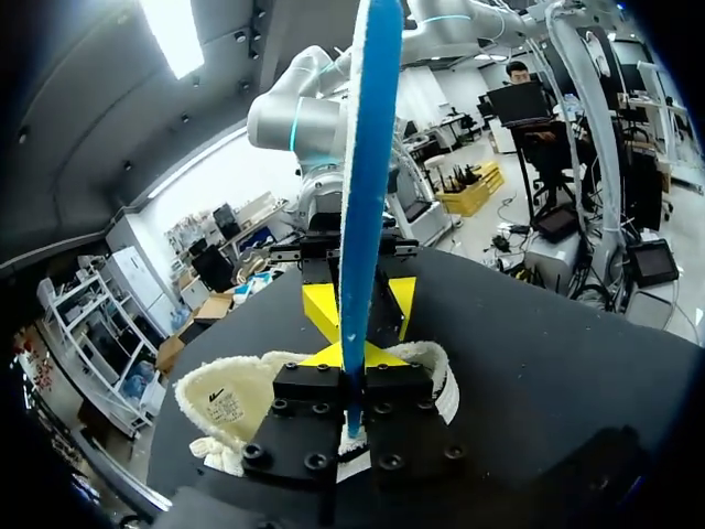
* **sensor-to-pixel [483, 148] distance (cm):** 412
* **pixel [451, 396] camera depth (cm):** 14
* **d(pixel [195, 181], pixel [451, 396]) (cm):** 510
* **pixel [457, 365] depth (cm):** 18
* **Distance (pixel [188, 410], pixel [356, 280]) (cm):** 12
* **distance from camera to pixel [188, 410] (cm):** 8
